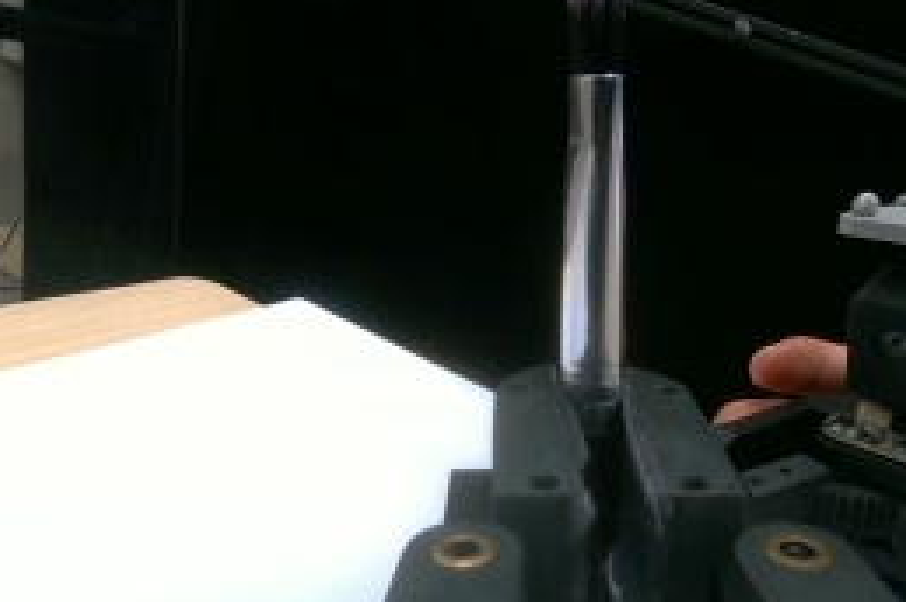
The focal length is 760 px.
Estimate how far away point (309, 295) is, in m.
1.438
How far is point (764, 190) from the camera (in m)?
1.042
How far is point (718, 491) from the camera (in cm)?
7.9
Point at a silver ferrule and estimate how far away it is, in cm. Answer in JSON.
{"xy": [592, 155], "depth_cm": 9.1}
